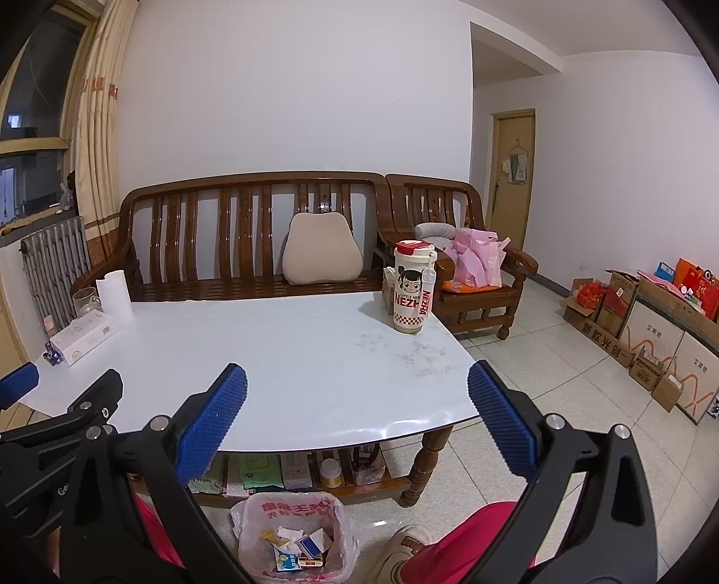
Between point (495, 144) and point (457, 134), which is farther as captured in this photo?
point (495, 144)

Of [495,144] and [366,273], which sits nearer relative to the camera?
[366,273]

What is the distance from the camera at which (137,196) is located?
46.51 inches

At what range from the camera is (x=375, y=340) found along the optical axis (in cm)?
57.5

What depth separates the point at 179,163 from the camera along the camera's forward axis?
1.26m

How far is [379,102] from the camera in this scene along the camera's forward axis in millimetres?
1436

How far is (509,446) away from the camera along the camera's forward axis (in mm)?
74

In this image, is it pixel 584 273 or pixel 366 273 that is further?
pixel 584 273

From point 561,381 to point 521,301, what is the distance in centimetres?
106.1

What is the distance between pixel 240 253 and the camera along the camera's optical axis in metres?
1.42

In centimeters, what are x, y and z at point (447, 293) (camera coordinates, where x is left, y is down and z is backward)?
(-41.2, 2.3, -125.8)

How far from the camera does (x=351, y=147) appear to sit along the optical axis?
1.51 m

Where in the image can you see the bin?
(295, 537)

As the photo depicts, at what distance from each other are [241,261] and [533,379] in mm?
1678

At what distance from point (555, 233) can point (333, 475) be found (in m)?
2.84

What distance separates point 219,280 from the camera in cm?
142.2

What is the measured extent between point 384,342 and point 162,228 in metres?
1.52

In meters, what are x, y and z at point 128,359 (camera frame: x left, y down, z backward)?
(0.490, 0.151, -0.418)
